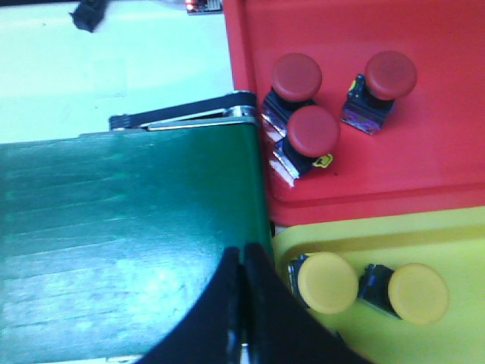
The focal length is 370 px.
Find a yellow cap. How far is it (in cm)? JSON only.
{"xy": [327, 278], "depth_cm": 23.8}
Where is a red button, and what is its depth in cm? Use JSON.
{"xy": [391, 73], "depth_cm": 27.8}
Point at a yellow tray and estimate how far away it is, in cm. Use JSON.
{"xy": [445, 239], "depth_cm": 31.7}
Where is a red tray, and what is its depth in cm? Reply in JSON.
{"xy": [423, 163], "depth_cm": 34.1}
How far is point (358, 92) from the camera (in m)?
0.31
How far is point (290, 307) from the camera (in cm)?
7.8
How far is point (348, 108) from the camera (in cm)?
32.6
